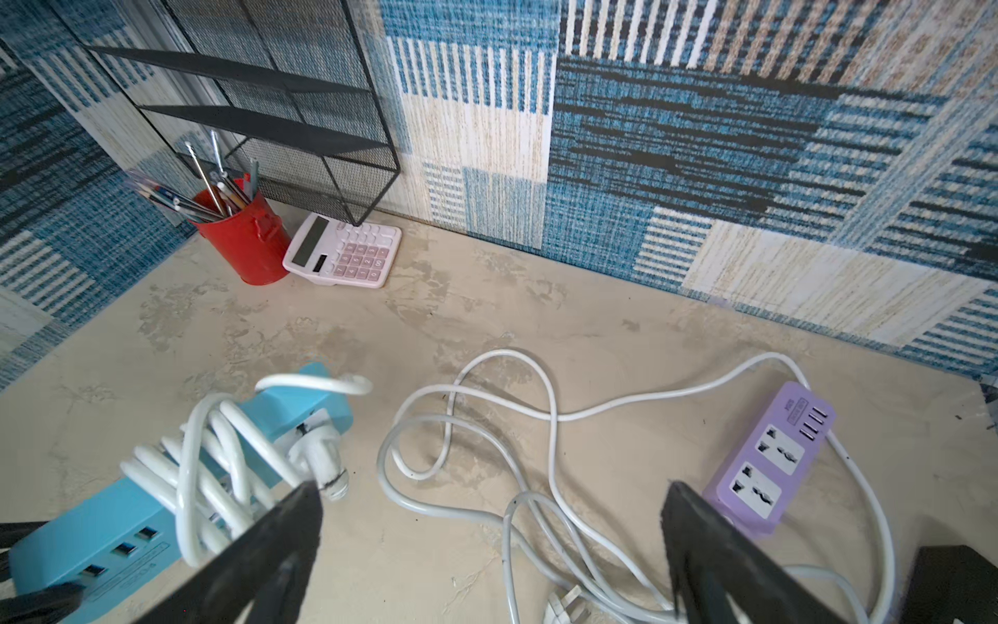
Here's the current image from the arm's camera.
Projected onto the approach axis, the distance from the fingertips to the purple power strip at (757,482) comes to 164 millimeters.
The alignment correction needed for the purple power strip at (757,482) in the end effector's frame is 244 millimeters right and 192 millimeters down.
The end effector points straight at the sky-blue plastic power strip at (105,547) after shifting 188 millimeters left and 83 millimeters down.
